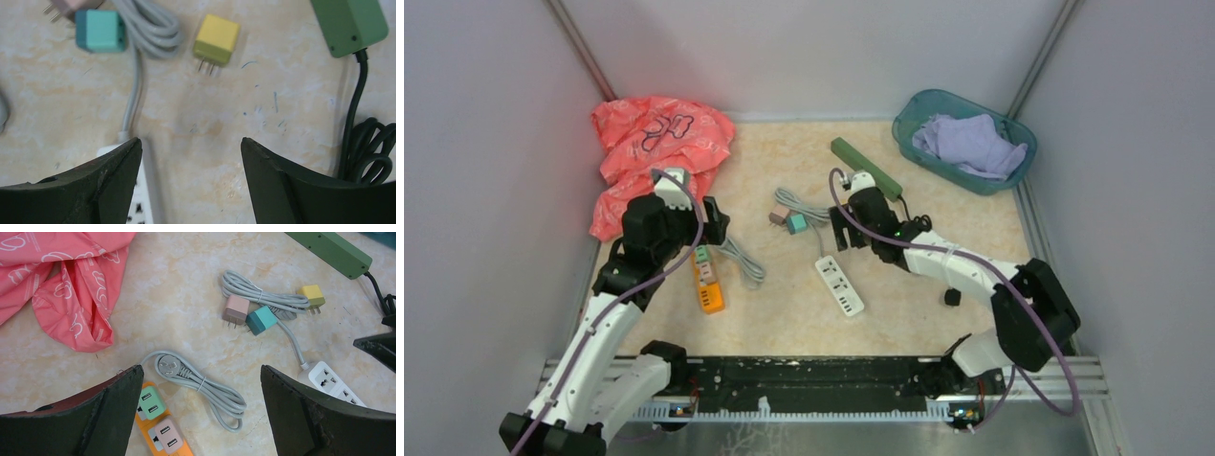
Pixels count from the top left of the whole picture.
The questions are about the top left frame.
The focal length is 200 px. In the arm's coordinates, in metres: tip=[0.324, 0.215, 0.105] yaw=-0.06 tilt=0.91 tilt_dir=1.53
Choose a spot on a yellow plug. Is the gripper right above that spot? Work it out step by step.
Yellow plug: pixel (217, 39)
Spot straight below the gripper: (195, 134)
Offset right in the image ≈ 0.022 m
Offset up in the image ≈ 0.100 m
Image right, in the arm's axes = (cos(yaw), sin(yaw)) = (cos(-0.06), sin(-0.06)) = (0.998, -0.060)
Image up, in the arm's axes = (-sin(yaw), cos(yaw)) = (0.060, 0.998)
Move = offset right × image right + offset up × image up = 0.022 × (0.998, -0.060) + 0.100 × (0.060, 0.998) = (0.028, 0.098) m
Target = tip + move = (0.324, 0.215) + (0.028, 0.098) = (0.352, 0.313) m
Length of the move = √(0.028² + 0.098²) = 0.102 m
Lined up (within 0.02 m)? 0.102 ≥ 0.02, so no
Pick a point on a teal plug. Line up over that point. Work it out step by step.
Teal plug: pixel (99, 30)
Spot straight below the gripper: (195, 134)
Offset right in the image ≈ -0.102 m
Offset up in the image ≈ 0.110 m
Image right, in the arm's axes = (cos(yaw), sin(yaw)) = (cos(-0.06), sin(-0.06)) = (0.998, -0.060)
Image up, in the arm's axes = (-sin(yaw), cos(yaw)) = (0.060, 0.998)
Move = offset right × image right + offset up × image up = -0.102 × (0.998, -0.060) + 0.110 × (0.060, 0.998) = (-0.095, 0.116) m
Target = tip + move = (0.324, 0.215) + (-0.095, 0.116) = (0.229, 0.331) m
Length of the move = √((-0.095)² + 0.116²) = 0.150 m
Lined up to begin with (within 0.02 m)? 0.150 ≥ 0.02, so no
